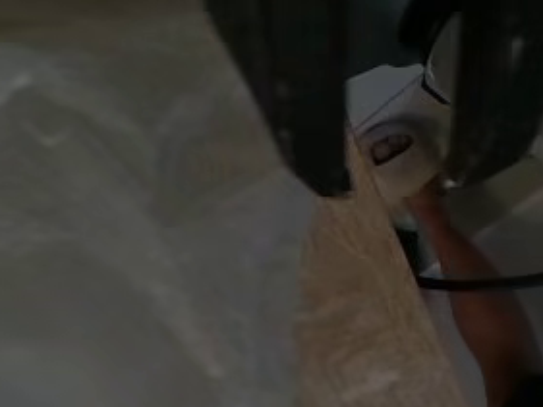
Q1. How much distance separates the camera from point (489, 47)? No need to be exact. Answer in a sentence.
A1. Relative to the camera, point (489, 47) sits at a depth of 3 in.

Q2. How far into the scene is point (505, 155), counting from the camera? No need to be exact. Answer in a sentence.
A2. From the look of it, point (505, 155) is 4 in from the camera.

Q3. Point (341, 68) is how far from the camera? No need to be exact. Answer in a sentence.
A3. From the look of it, point (341, 68) is 3 in from the camera.

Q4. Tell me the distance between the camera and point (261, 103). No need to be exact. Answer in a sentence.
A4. In this image, the depth of point (261, 103) is roughly 3 in.

